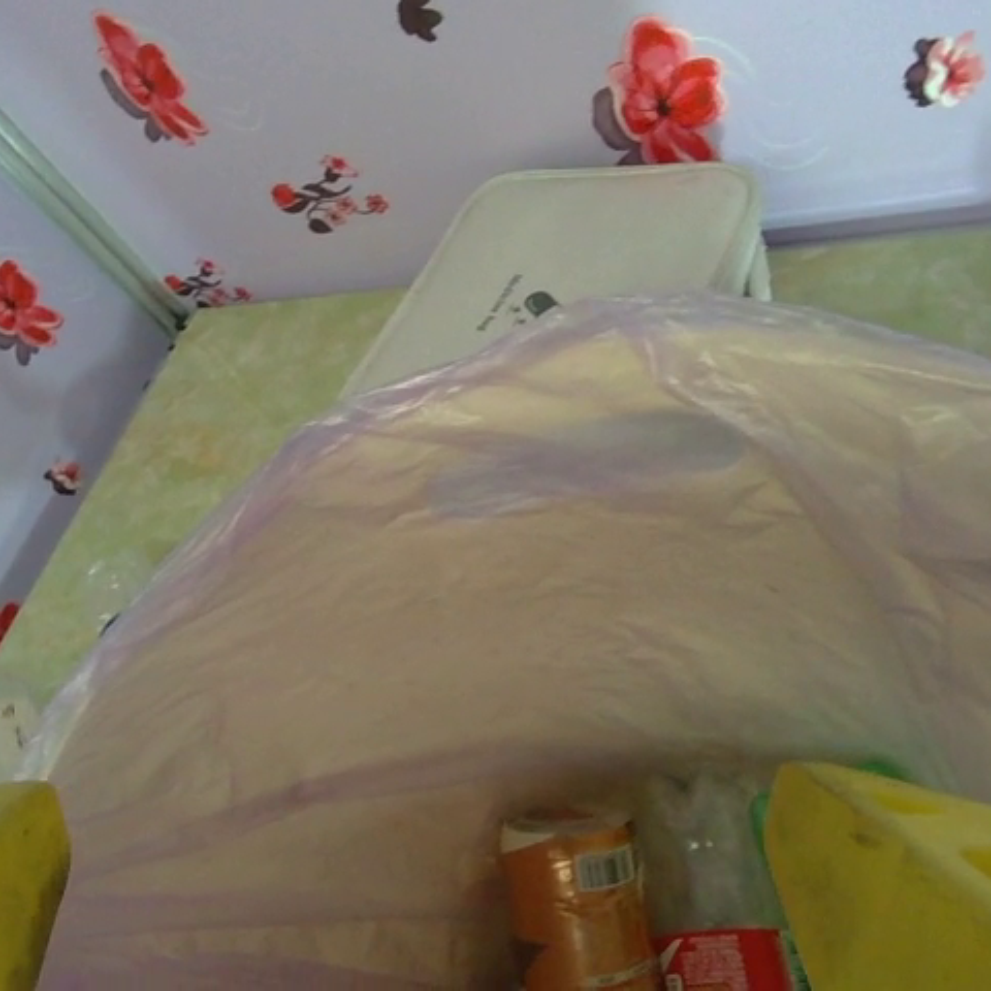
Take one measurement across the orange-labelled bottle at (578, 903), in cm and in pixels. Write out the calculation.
Physical span ≈ 5.5 cm
Edges: (511, 915), (643, 893)
Apparent span = √((643 - 511)² + (915 - 893)²) = 134 px
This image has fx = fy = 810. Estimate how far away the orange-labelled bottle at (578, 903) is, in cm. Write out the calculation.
Depth = focal length × physical span / apparent span = 810 × 5.5 / 134 = 33.2 cm
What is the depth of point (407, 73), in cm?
57.9
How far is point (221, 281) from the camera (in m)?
0.88
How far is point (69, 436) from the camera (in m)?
0.88
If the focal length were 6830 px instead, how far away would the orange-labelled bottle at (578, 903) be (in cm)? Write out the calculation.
Depth = focal length × physical span / apparent span = 6830 × 5.5 / 134 = 280.3 cm
